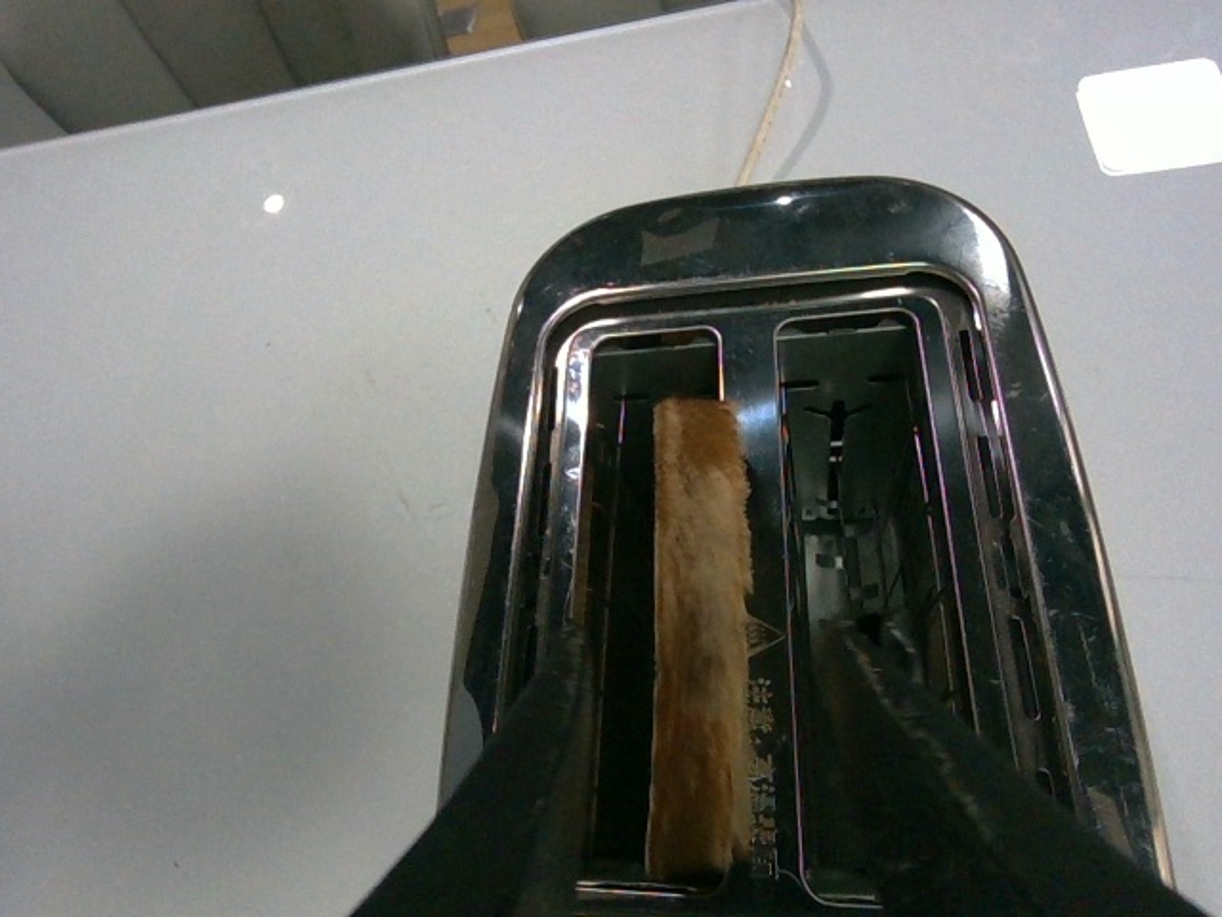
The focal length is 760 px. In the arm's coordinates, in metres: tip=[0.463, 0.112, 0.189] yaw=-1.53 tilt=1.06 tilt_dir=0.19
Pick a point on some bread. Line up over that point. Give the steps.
Bread: pixel (695, 631)
Where the gripper would land: (725, 729)
Offset right in the image ≈ -0.004 m
Offset up in the image ≈ 0.017 m
Image right, in the arm's axes = (cos(yaw), sin(yaw)) = (cos(-1.53), sin(-1.53)) = (0.041, -0.999)
Image up, in the arm's axes = (-sin(yaw), cos(yaw)) = (0.999, 0.041)
Move = offset right × image right + offset up × image up = -0.004 × (0.041, -0.999) + 0.017 × (0.999, 0.041) = (0.017, 0.005) m
New position = tip + move = (0.463, 0.112) + (0.017, 0.005) = (0.480, 0.117) m
Length of the move = √(0.017² + 0.005²) = 0.018 m
Lined up already (within 0.02 m)? 0.018 < 0.02, so yes
